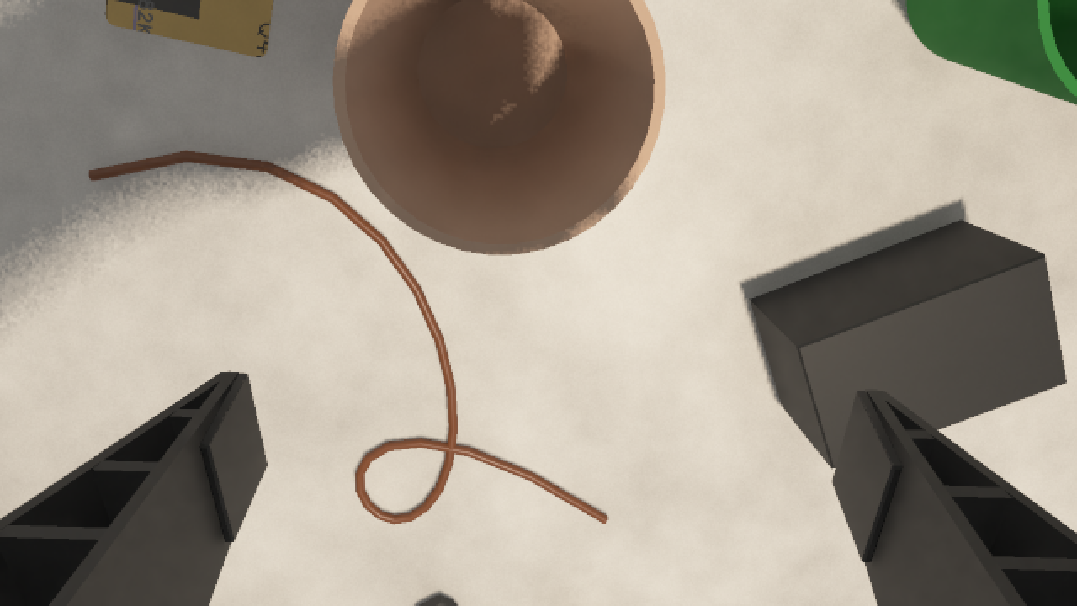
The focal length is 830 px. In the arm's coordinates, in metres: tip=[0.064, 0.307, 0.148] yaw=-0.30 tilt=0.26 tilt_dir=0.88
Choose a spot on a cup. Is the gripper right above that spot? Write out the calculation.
Cup: at (498, 113)
Spot straight below the gripper: (511, 229)
Offset right in the image ≈ -0.002 m
Offset up in the image ≈ 0.023 m
Image right, in the arm's axes = (cos(yaw), sin(yaw)) = (cos(-0.30), sin(-0.30)) = (0.955, -0.296)
Image up, in the arm's axes = (-sin(yaw), cos(yaw)) = (0.296, 0.955)
Move = offset right × image right + offset up × image up = -0.002 × (0.955, -0.296) + 0.023 × (0.296, 0.955) = (0.005, 0.023) m
Target = tip + move = (0.064, 0.307) + (0.005, 0.023) = (0.069, 0.330) m
Length of the move = √(0.005² + 0.023²) = 0.024 m
Lined up (within 0.02 m)? 0.024 ≥ 0.02, so no
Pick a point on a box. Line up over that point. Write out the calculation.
Box: at (914, 332)
Spot straight below the gripper: (511, 229)
Offset right in the image ≈ 0.140 m
Offset up in the image ≈ -0.044 m
Image right, in the arm's axes = (cos(yaw), sin(yaw)) = (cos(-0.30), sin(-0.30)) = (0.955, -0.296)
Image up, in the arm's axes = (-sin(yaw), cos(yaw)) = (0.296, 0.955)
Move = offset right × image right + offset up × image up = 0.140 × (0.955, -0.296) + (-0.044) × (0.296, 0.955) = (0.121, -0.083) m
Target = tip + move = (0.064, 0.307) + (0.121, -0.083) = (0.185, 0.224) m
Length of the move = √(0.121² + (-0.083)²) = 0.147 m
Lined up before the move (within 0.02 m)? 0.147 ≥ 0.02, so no
